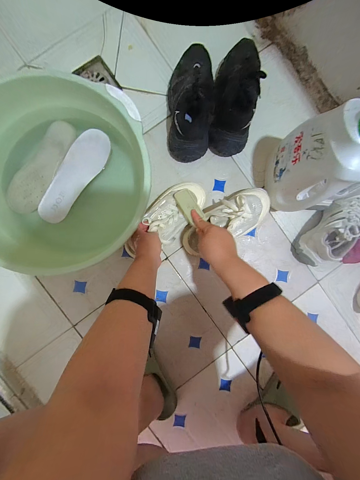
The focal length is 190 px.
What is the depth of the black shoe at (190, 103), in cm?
44.2
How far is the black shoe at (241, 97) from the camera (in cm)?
44.5
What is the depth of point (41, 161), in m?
0.40
